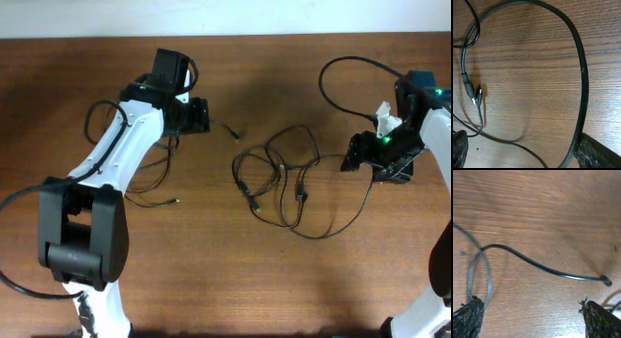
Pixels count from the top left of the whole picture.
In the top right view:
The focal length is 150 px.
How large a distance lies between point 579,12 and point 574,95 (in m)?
0.087

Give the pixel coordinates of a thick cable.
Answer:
(583, 79)

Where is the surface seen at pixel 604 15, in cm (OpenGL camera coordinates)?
(5.7, 5.9, -13.4)

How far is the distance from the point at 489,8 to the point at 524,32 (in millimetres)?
43

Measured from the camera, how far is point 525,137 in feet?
0.754

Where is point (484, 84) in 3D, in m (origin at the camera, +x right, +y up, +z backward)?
(-0.070, 0.000, -0.197)

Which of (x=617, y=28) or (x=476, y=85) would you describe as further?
(x=476, y=85)

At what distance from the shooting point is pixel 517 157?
0.259m

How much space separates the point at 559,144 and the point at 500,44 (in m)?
0.159

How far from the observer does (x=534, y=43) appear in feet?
0.517

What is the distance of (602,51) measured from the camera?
0.487 ft

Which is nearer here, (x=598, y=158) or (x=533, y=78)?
(x=598, y=158)

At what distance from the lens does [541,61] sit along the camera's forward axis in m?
0.165

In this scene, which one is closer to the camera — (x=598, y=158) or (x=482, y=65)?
(x=598, y=158)

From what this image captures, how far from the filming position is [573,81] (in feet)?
0.555

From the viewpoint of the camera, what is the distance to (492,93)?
20.2 centimetres

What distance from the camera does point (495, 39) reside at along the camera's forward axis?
0.164 m

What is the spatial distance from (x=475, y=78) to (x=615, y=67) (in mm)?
164
